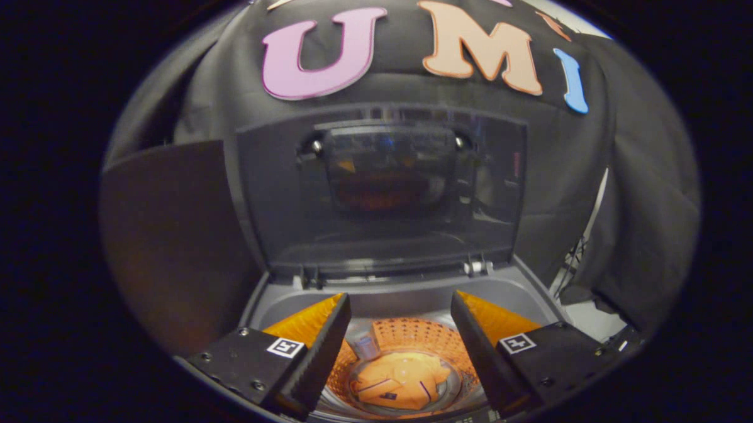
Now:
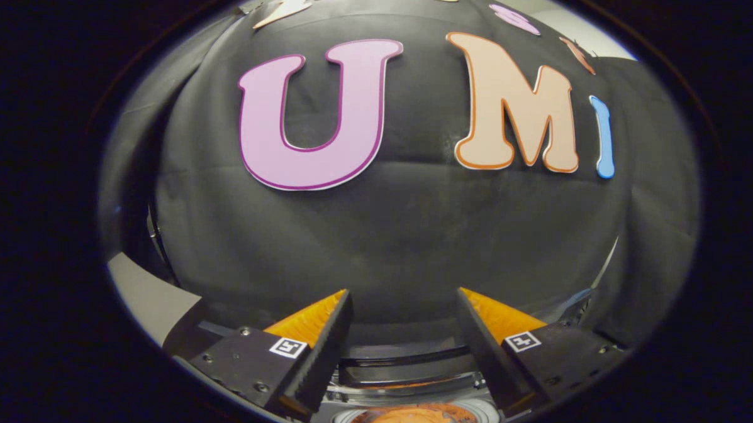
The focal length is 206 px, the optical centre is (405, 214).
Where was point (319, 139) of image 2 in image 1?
[326, 65]
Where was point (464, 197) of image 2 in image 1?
[434, 96]
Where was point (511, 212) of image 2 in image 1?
[477, 111]
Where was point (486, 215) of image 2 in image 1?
[455, 111]
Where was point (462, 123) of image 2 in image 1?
[429, 49]
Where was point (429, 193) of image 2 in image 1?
[407, 92]
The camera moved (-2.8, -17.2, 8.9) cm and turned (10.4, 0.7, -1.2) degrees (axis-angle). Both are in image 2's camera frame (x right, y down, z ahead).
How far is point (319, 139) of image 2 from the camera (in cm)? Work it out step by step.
Match in image 1: (326, 65)
Lens distortion: too large to triangulate
Depth by eye ≈ 24.6 cm
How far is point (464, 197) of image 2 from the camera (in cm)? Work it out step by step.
Match in image 1: (434, 96)
Lens distortion: too large to triangulate
Depth by eye ≈ 29.5 cm
